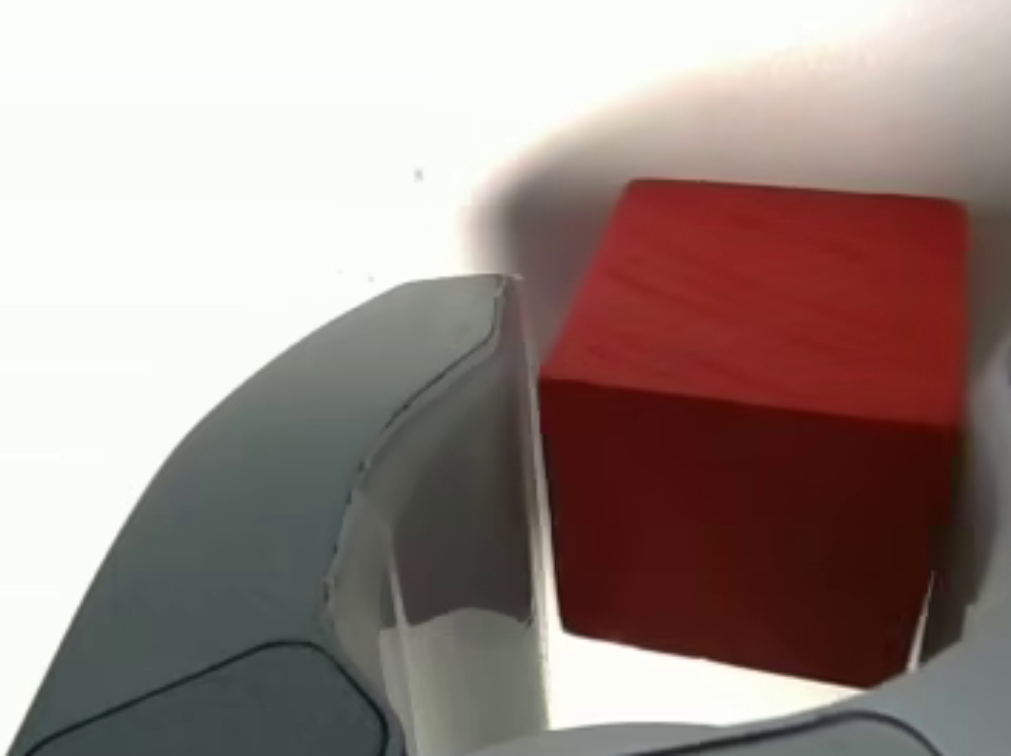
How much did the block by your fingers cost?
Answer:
I can't tell from the photo.
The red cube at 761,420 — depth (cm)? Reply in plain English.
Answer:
It's roughly 10.1 centimetres from the lens.
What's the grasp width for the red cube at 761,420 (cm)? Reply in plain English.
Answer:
Looks like 3.8 centimetres.
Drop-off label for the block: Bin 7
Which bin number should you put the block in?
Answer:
Bin 7.
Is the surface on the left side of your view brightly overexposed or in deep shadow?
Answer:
Brightly overexposed.
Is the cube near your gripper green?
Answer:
No, it's red.
